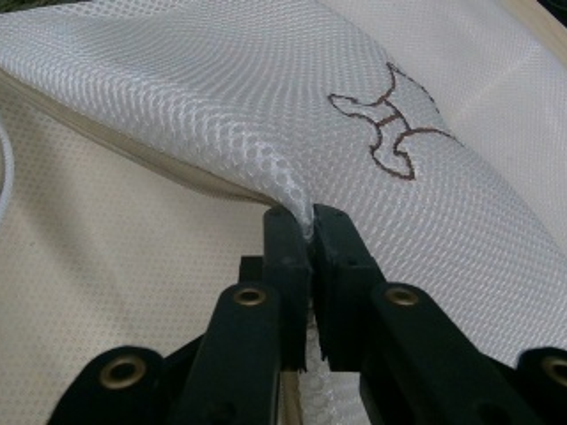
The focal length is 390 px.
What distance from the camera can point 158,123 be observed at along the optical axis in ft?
0.450

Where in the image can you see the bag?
(385, 124)

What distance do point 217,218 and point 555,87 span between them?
1.023 ft

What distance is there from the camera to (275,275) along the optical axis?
0.080 meters

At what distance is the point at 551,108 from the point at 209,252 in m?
0.312

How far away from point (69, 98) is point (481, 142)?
309mm

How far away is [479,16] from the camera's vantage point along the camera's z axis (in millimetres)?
336

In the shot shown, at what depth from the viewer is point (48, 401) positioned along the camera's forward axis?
0.172 meters

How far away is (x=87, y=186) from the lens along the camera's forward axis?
207 mm

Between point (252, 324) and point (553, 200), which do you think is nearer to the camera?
point (252, 324)

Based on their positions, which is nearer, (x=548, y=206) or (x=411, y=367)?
(x=411, y=367)

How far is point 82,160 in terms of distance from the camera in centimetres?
20.7

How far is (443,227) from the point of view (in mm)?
213

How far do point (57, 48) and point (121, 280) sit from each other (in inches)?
4.50

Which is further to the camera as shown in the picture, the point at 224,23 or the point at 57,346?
the point at 224,23

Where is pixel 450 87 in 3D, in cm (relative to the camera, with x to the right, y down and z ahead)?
(14.3, -10.7, 33.5)

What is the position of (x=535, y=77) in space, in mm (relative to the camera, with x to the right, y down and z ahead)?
(216, -116, 336)

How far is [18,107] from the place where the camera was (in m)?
0.187
